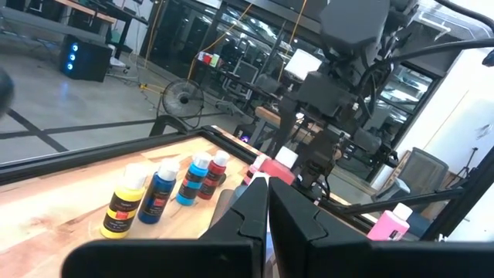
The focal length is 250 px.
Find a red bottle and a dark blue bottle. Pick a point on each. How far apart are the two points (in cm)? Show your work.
Red bottle: pixel (217, 168), depth ≈ 48.3 cm
Dark blue bottle: pixel (164, 181), depth ≈ 35.3 cm
Offset in the image plane ≈ 5.9 cm
Depth offset = 48.3 - 35.3 = 13.0 cm
Distance = √(offset in the image plane² + depth offset²) = √(5.9² + 13.0²) = 14.3 cm
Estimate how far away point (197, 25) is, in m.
4.454
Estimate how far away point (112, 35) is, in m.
3.777
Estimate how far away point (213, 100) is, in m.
4.579
